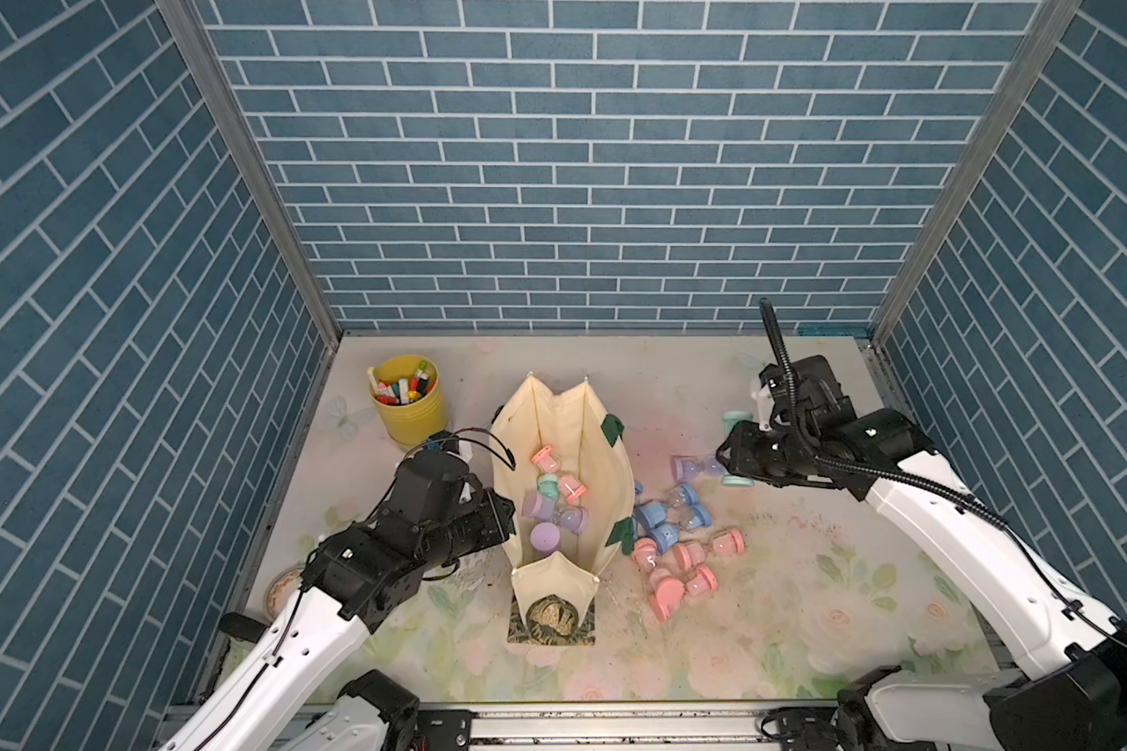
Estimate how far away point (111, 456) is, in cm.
67.9
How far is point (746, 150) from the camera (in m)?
0.953
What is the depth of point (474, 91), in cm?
88.0
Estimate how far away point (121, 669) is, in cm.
69.6
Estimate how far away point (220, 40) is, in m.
0.824
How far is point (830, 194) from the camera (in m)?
1.023
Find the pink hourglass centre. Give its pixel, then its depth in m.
(572, 489), 0.936 m
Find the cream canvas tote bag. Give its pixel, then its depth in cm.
(566, 471), 100.3 cm
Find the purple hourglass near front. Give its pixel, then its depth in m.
(574, 517), 0.914 m
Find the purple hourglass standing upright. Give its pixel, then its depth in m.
(545, 536), 0.831 m
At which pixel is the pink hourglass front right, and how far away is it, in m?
(732, 539), 0.902 m
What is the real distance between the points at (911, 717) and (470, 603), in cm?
58.4
